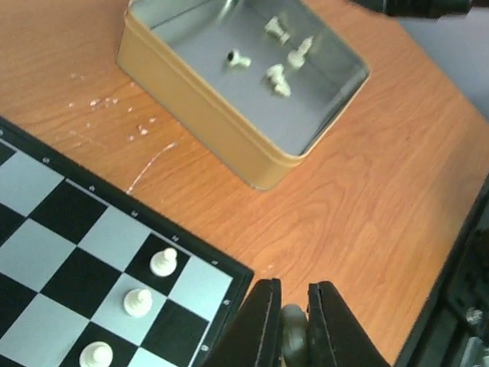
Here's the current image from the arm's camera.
How far is the board near column 65, row 243 from the cream-white pawn near column 163, row 265? Use a full sentence. The distance from the board near column 65, row 243 to the cream-white pawn near column 163, row 265 is 5.8 cm.
I'm curious how wide the cream-white pawn near column 163, row 265 is. Use a full sentence. The cream-white pawn near column 163, row 265 is roughly 1.5 cm across.
